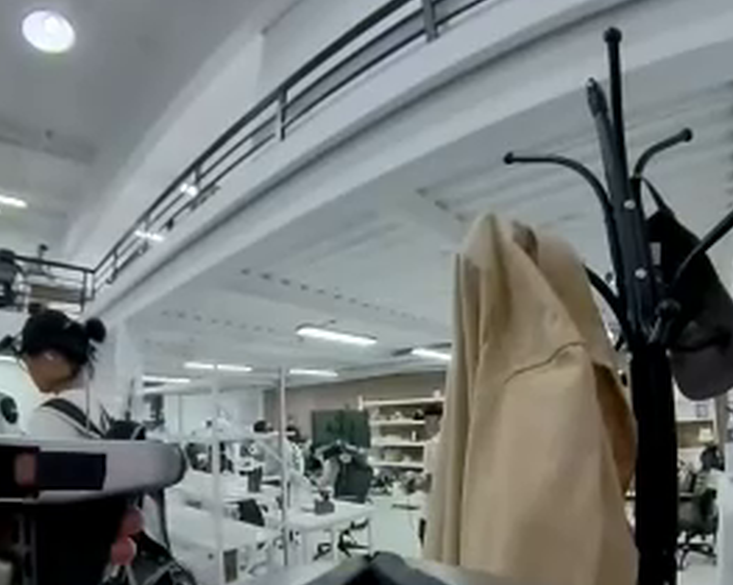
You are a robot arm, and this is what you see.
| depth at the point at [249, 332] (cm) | 455.2 |
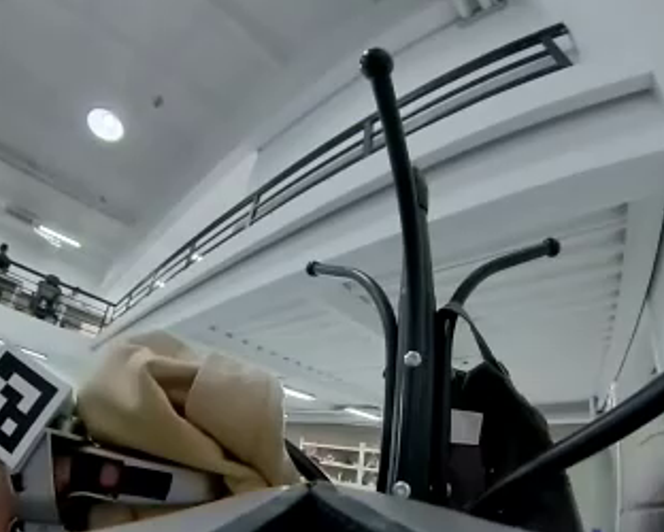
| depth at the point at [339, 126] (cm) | 281.7 |
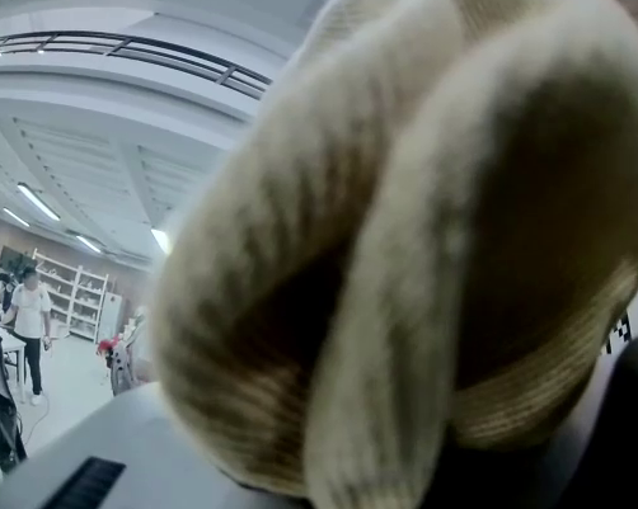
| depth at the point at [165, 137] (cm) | 83.7 |
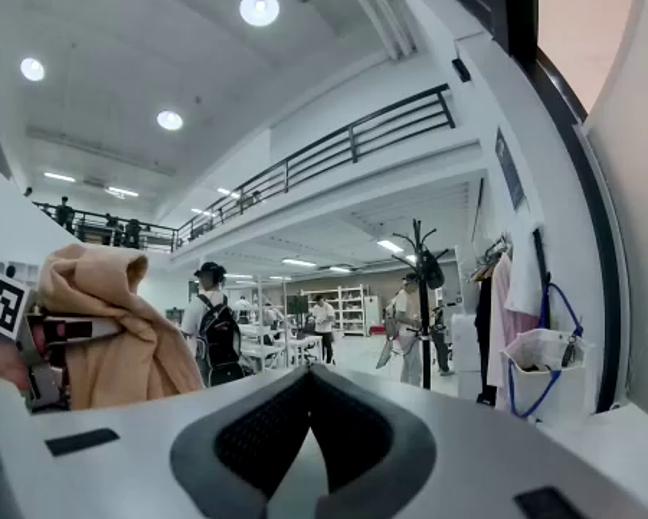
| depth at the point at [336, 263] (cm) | 588.6 |
